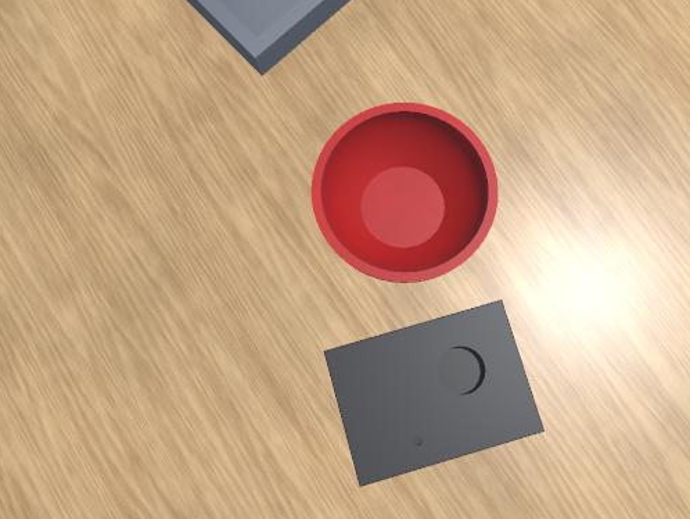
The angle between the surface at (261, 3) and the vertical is 90 deg.
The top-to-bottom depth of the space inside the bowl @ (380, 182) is 2.9 centimetres.
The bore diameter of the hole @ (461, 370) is 2.2 centimetres.
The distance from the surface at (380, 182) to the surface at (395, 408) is 11.9 centimetres.
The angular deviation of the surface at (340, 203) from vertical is 39 deg.
